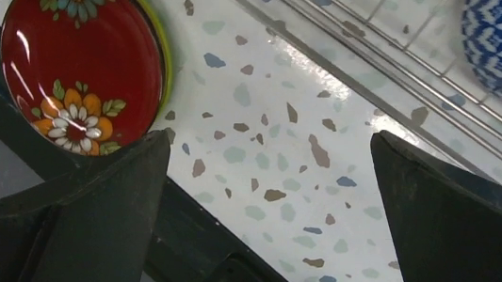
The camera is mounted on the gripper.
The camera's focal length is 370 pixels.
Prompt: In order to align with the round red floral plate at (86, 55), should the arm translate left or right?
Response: left

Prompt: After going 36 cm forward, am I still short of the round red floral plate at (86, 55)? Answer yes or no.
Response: no

